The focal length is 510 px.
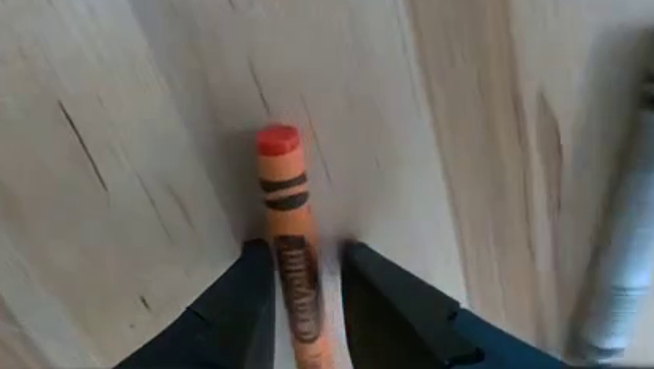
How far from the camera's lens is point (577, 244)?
114mm

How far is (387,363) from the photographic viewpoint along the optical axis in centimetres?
8.0

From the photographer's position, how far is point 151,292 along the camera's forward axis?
11.3cm

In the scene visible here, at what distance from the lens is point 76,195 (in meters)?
0.099

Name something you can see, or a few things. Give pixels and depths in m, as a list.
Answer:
- pale grey crayon (640, 192): 0.107 m
- orange crayon (287, 192): 0.095 m

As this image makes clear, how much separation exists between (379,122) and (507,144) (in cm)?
2.5

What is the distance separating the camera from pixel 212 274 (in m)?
0.111

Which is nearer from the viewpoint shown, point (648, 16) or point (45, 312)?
point (648, 16)

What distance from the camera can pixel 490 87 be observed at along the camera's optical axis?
9.5cm

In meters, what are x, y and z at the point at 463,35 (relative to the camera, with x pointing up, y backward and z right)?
(0.025, -0.090, 0.023)

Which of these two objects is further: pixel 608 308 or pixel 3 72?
pixel 608 308

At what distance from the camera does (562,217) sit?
11.0 centimetres

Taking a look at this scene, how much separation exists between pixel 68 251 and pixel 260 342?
57 mm

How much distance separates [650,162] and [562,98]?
2.3cm

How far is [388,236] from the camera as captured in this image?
110mm

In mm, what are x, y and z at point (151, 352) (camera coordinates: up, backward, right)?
(-20, -60, -21)

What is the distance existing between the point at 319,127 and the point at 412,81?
0.73 inches

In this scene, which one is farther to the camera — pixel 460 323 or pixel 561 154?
pixel 561 154
